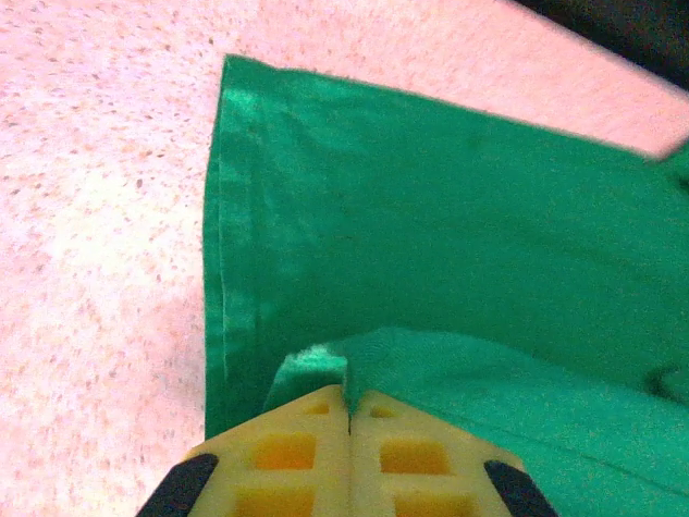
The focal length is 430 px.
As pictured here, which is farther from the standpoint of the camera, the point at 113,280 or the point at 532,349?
the point at 532,349

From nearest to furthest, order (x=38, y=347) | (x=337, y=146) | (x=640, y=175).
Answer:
(x=38, y=347) < (x=337, y=146) < (x=640, y=175)

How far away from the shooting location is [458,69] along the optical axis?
33.5cm

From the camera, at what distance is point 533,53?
0.36m

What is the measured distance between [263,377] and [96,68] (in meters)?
0.21

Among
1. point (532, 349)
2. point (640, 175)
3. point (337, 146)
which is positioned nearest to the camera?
point (337, 146)

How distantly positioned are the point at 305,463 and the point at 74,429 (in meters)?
0.21

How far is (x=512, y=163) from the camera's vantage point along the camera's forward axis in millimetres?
336

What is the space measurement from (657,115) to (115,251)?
486 mm

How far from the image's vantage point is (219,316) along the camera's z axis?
9.99 inches

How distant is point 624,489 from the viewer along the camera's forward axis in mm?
236

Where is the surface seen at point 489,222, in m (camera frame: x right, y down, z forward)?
(0.110, -0.027, 0.322)

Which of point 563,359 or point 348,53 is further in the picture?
point 563,359

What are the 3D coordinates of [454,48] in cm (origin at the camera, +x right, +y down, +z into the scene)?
(8.8, -16.8, 33.6)

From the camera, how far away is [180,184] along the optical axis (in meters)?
0.26

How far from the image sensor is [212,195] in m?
0.26

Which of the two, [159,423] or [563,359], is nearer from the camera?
[159,423]

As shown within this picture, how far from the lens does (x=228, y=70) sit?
10.73 inches

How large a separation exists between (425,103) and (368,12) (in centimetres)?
8.0

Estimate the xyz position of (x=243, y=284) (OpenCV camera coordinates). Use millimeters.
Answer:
(-62, 16, 260)

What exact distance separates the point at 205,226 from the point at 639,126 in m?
0.40

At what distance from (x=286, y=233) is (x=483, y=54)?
226mm

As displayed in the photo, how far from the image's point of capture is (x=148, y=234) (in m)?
0.25
